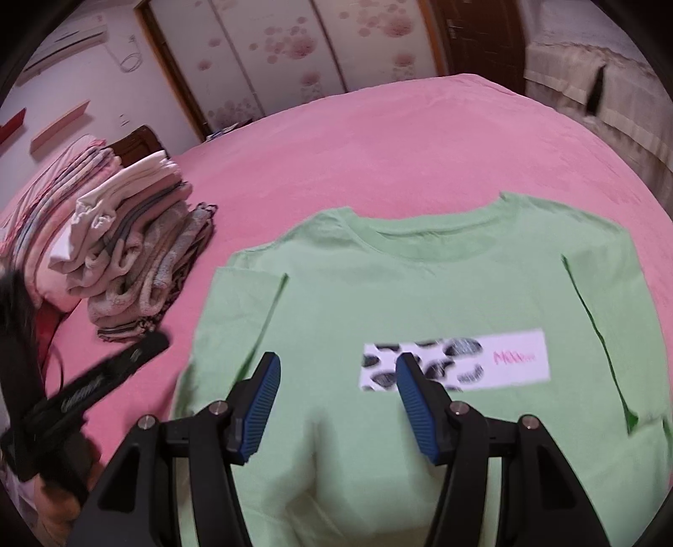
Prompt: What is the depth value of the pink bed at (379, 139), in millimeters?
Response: 421 mm

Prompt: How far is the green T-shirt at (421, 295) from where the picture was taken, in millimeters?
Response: 194 mm

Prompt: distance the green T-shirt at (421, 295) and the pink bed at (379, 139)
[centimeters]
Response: 36.5 cm

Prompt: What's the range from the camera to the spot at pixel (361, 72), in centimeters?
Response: 130.9 cm

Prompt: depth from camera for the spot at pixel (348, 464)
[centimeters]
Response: 13.5 cm

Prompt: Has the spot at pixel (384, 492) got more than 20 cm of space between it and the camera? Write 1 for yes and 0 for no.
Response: 0

